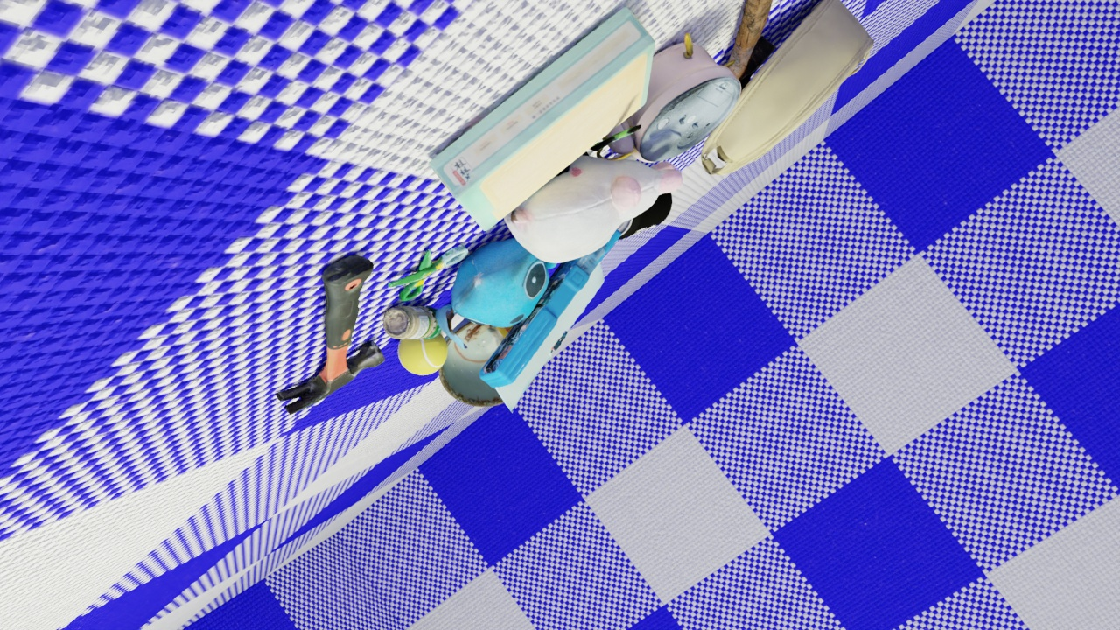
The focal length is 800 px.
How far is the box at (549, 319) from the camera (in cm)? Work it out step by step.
Opposite edges: (619, 230), (495, 391)
True size across the view ≈ 26.6 cm
Size in pixels = √((619 - 495)² + (391 - 230)²) = 203 px
Depth = focal length · true size / size in pixels = 800 · 26.6 / 203 = 104.8 cm
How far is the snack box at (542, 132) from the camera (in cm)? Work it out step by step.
Opposite edges: (455, 199), (653, 39)
True size across the view ≈ 21.3 cm
Size in pixels = √((653 - 455)² + (199 - 39)²) = 255 px
Depth = focal length · true size / size in pixels = 800 · 21.3 / 255 = 66.8 cm
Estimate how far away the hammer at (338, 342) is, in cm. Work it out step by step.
Opposite edges: (354, 254), (293, 413)
True size across the view ≈ 17.3 cm
Size in pixels = √((354 - 293)² + (413 - 254)²) = 170 px
Depth = focal length · true size / size in pixels = 800 · 17.3 / 170 = 81.4 cm
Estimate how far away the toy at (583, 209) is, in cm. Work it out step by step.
Opposite edges: (540, 259), (666, 162)
True size across the view ≈ 15.8 cm
Size in pixels = √((666 - 540)² + (259 - 162)²) = 159 px
Depth = focal length · true size / size in pixels = 800 · 15.8 / 159 = 79.5 cm
